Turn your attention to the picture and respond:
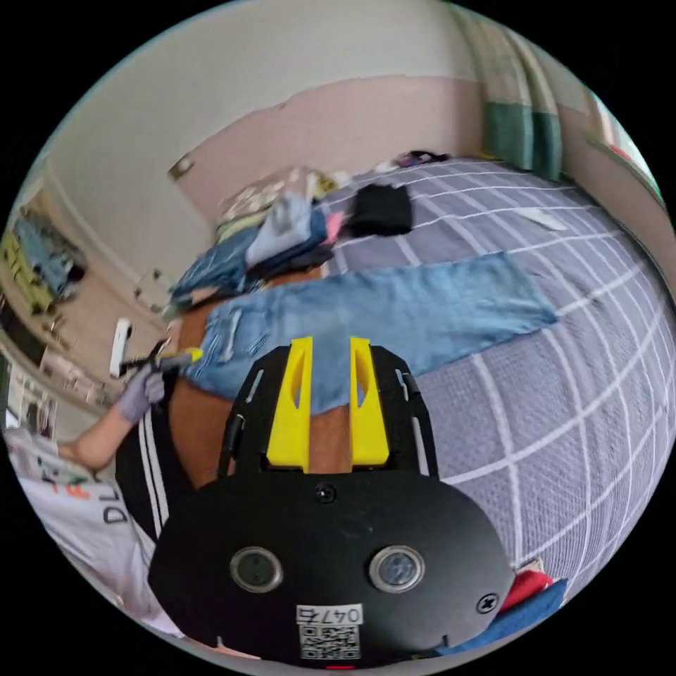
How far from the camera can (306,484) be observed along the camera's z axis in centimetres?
4.6
